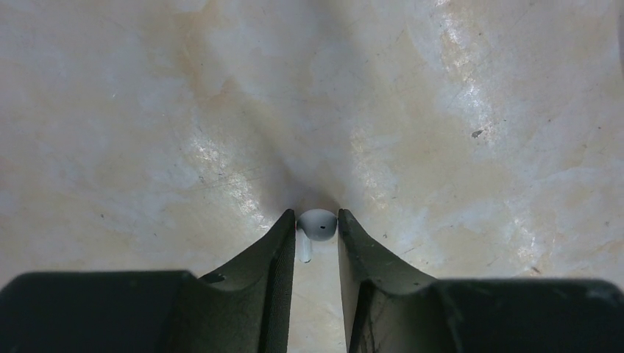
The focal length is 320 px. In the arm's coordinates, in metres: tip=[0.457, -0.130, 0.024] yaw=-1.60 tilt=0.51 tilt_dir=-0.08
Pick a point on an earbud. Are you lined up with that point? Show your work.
Earbud: at (316, 224)
Going straight down, the gripper lands at: (317, 217)
Gap right in the picture ~ -0.001 m
Gap up in the picture ~ -0.004 m
Picture right, in the arm's axes = (cos(yaw), sin(yaw)) = (cos(-1.60), sin(-1.60)) = (-0.029, -1.000)
Picture up, in the arm's axes = (-sin(yaw), cos(yaw)) = (1.000, -0.029)
Move = gap right * picture right + gap up * picture up = -0.001 * (-0.029, -1.000) + (-0.004) * (1.000, -0.029) = (-0.004, 0.001) m
New position = tip + move = (0.457, -0.130) + (-0.004, 0.001) = (0.453, -0.129) m
Length of the move = sqrt((-0.004)**2 + 0.001**2) = 0.004 m
Lined up (within 0.02 m)? 0.004 < 0.02, so yes
